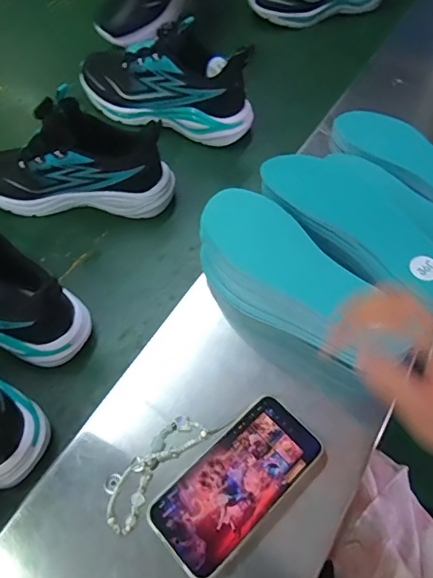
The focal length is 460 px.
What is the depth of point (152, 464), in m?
0.41
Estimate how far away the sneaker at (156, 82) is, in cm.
64.2
